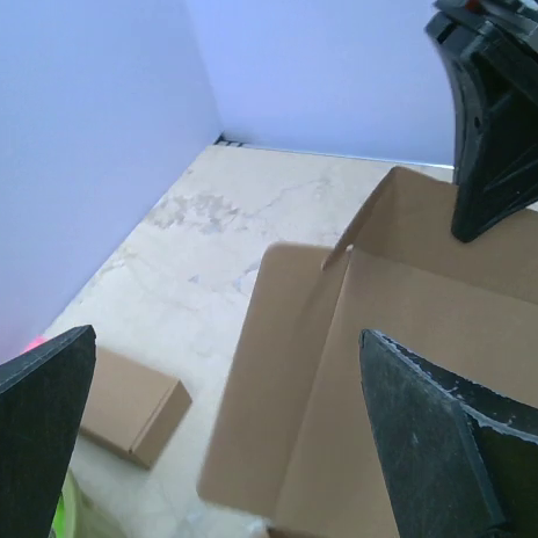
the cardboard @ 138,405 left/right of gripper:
left
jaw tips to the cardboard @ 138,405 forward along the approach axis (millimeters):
136
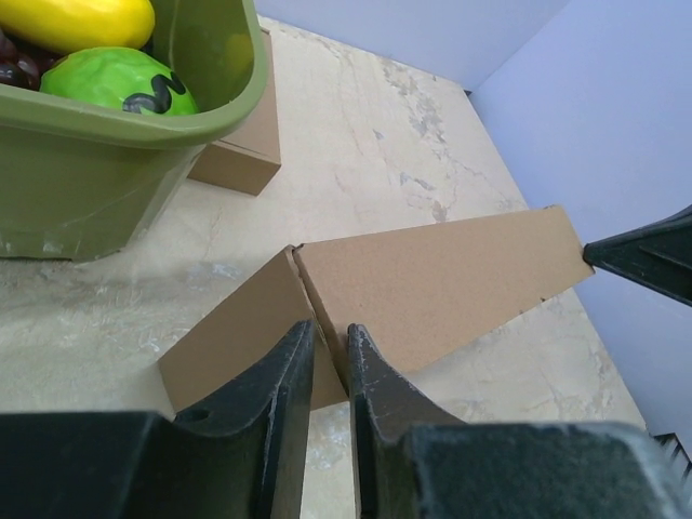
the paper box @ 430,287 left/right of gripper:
right
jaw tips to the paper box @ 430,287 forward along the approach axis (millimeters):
41
